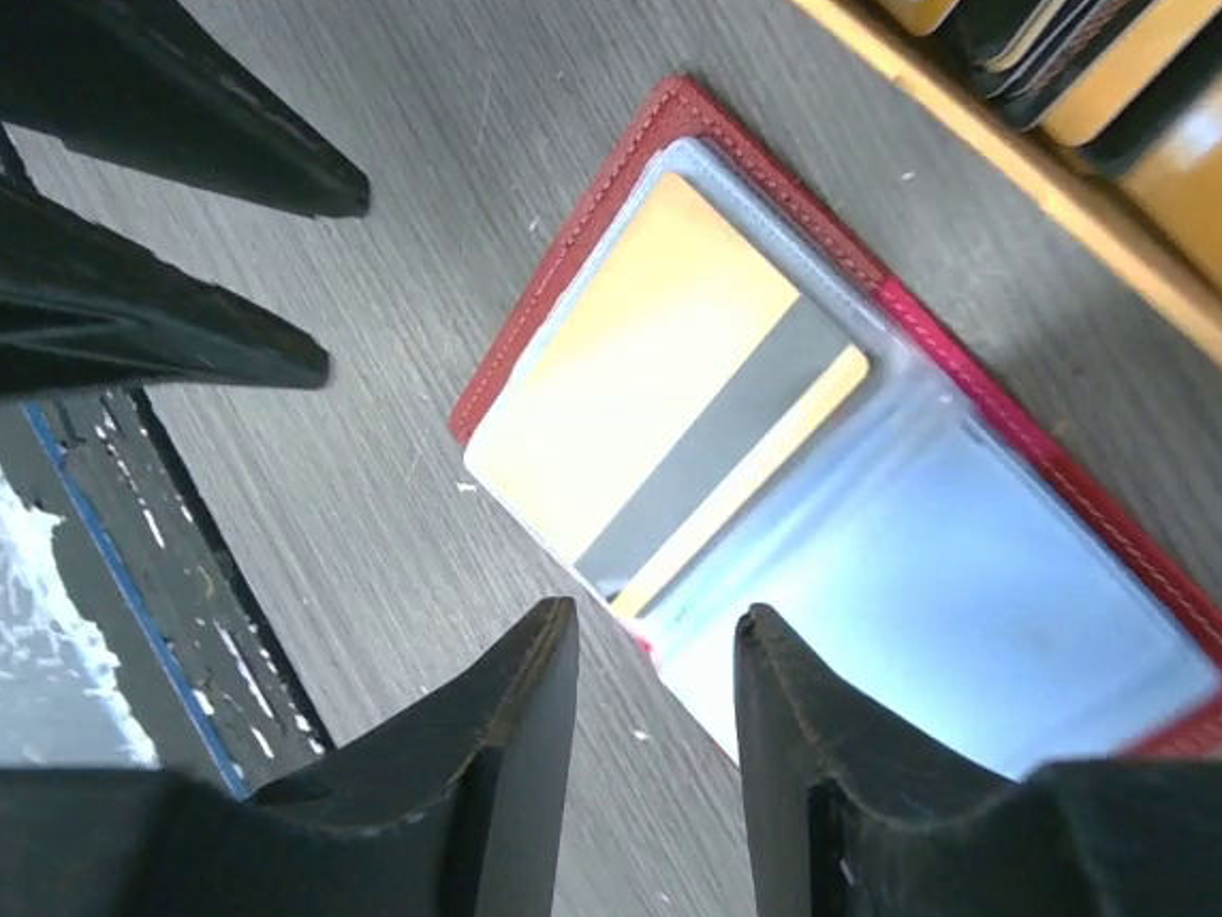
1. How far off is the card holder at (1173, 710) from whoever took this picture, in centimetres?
15.8 centimetres
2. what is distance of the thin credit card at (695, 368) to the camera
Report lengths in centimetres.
18.6 centimetres
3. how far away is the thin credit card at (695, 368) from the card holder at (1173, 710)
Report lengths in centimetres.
10.7 centimetres
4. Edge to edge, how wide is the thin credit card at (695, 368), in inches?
2.2 inches
